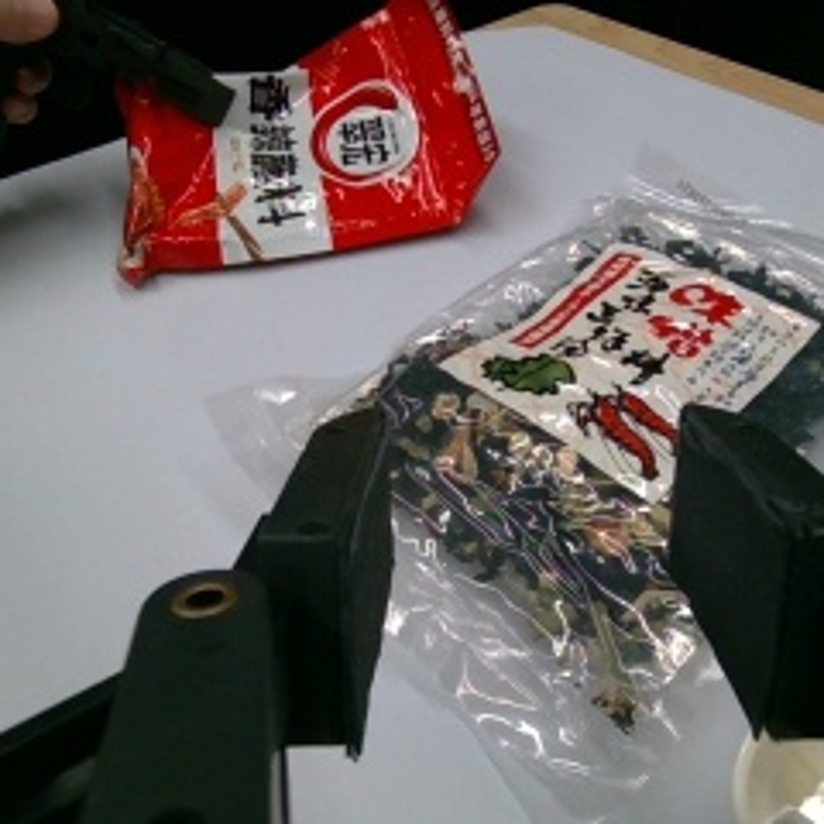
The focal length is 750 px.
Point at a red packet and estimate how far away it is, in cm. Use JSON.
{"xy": [345, 159], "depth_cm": 40.3}
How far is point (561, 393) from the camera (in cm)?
27.5
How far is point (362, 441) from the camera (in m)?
0.09
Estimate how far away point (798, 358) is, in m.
0.29
